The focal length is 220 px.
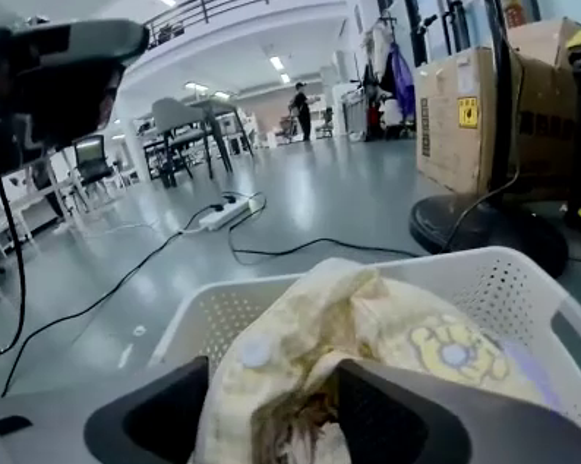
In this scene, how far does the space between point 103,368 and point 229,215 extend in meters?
0.62

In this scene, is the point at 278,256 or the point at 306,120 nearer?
the point at 278,256

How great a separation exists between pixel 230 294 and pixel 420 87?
112.2 cm

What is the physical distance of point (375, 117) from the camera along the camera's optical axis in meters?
2.74

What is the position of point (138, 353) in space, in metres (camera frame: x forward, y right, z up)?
(0.294, -0.262, -0.207)

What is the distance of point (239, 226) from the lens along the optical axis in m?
0.74

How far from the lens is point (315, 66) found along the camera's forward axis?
4.72 m

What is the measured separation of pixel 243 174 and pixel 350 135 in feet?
7.05

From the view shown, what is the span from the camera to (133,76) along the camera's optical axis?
4015mm

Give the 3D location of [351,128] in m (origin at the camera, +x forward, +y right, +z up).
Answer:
(3.310, 0.973, 1.639)

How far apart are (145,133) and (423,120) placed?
18.892 ft

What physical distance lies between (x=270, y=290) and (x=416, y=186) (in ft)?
2.85

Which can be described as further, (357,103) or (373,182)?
(357,103)

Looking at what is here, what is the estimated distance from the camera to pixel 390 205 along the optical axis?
0.70 m

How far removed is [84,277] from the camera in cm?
58.1

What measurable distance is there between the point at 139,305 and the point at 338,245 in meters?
0.49

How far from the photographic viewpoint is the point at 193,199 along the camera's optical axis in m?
1.25

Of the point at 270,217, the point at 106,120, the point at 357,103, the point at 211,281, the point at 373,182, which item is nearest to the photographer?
the point at 106,120

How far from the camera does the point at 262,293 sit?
21.3 centimetres

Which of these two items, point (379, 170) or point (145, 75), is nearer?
point (379, 170)

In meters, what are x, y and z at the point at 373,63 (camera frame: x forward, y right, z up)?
(2.618, 1.173, 2.337)

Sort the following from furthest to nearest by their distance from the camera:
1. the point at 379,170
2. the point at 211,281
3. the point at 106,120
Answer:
the point at 379,170 → the point at 211,281 → the point at 106,120

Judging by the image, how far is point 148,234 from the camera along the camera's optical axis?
0.84 metres
